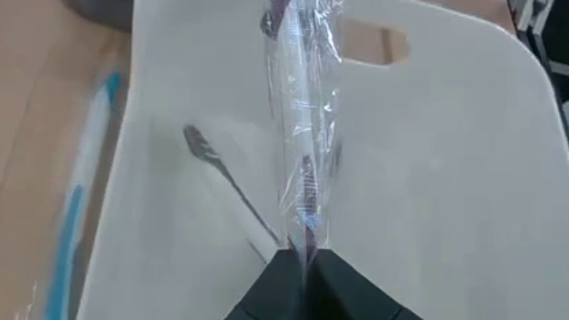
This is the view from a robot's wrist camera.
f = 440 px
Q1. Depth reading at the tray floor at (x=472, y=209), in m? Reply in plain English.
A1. Looks like 0.175 m.

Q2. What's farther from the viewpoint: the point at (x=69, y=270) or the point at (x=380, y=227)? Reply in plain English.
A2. I think the point at (x=380, y=227).

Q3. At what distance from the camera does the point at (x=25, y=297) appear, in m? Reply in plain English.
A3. Roughly 0.150 m from the viewpoint.

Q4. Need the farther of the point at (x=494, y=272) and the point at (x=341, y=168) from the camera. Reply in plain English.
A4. The point at (x=341, y=168) is the more distant one.

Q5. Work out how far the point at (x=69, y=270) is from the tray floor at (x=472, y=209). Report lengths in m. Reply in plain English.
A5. Somewhere around 0.155 m.

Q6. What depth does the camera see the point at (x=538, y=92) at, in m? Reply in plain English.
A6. I'd estimate 0.155 m.

